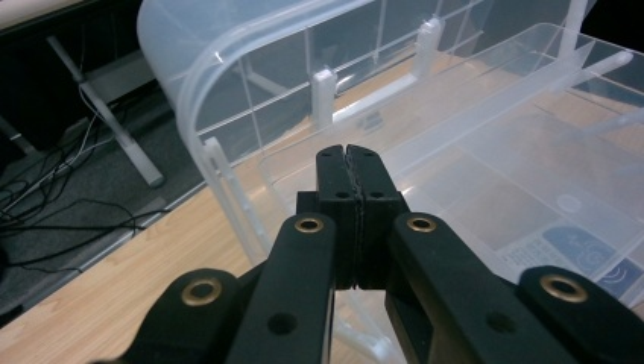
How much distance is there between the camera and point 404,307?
7.8cm

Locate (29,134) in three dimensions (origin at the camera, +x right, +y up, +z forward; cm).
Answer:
(-145.8, 24.0, 163.0)

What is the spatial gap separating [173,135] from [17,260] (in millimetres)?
814

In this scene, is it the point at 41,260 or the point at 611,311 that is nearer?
the point at 611,311

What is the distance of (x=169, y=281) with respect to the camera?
375 millimetres

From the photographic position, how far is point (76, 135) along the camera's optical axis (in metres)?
1.810

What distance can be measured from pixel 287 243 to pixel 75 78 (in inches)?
67.47

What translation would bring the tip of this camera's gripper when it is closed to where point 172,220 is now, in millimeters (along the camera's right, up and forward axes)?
(-203, -56, 327)

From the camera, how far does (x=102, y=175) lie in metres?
1.573

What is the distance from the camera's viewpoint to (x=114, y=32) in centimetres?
152.0

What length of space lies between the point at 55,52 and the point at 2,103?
36.8 cm

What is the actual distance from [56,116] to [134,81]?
0.534m

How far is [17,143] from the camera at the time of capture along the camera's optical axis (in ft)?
5.486

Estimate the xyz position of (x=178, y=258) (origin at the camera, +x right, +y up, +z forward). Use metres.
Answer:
(-0.172, -0.092, 0.394)

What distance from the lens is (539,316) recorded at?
0.054 meters

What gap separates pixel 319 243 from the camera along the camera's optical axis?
0.238ft

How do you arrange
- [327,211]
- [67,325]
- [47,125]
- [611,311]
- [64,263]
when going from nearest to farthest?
[611,311], [327,211], [67,325], [64,263], [47,125]

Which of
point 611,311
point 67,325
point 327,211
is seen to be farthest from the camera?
point 67,325

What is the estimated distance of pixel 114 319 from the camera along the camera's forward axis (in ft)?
1.161

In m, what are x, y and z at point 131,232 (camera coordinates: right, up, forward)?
(-0.769, -0.204, 1.321)

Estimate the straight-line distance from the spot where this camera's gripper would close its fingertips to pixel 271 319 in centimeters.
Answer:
6.3

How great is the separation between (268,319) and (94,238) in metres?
1.581

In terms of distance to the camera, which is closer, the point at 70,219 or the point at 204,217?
the point at 204,217

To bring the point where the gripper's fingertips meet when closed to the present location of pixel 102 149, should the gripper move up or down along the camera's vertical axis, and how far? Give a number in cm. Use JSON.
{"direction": "up", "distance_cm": 16.7}

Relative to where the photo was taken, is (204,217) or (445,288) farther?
(204,217)

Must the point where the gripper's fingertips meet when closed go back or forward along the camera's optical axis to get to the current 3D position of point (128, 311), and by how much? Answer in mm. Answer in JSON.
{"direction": "forward", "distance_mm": 249}

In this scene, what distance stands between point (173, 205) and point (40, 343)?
1.097 metres
